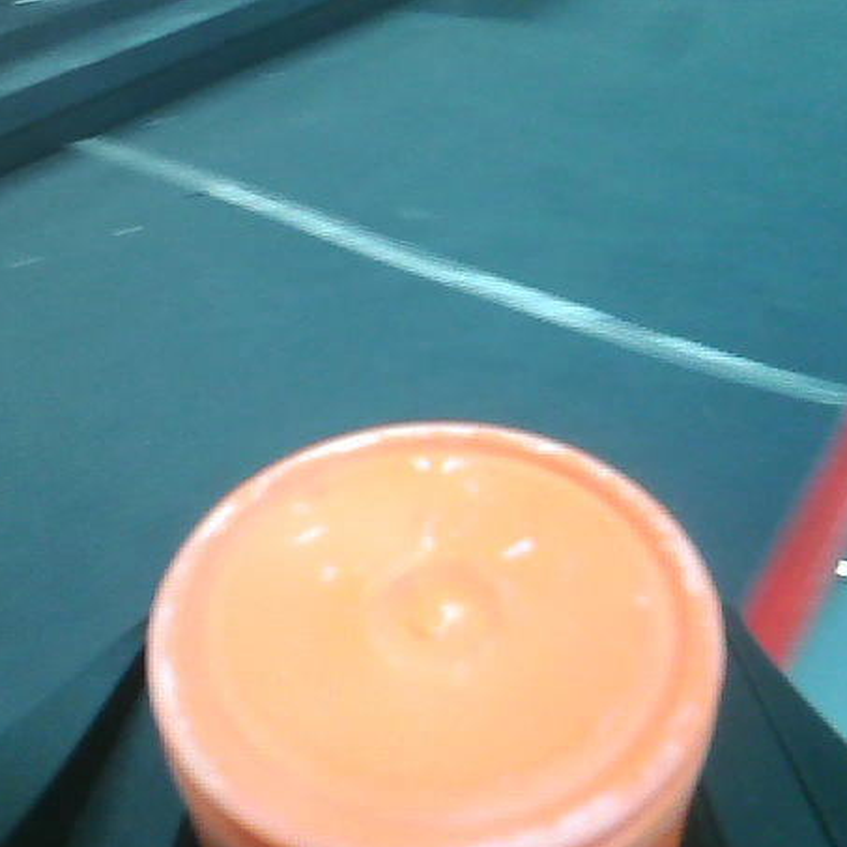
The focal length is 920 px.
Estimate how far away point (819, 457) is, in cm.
60.2
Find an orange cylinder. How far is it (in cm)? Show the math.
Position in the image: (434, 644)
Edges: (148, 659), (724, 659)
Size in pixels = 724 − 148 = 576 px
Real size ≈ 5.3 cm
Distance from the camera = focal length × real size ÷ size in pixels = 920 × 5.3 ÷ 576 = 8.5 cm
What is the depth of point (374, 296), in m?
0.79
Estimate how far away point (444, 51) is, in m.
1.24
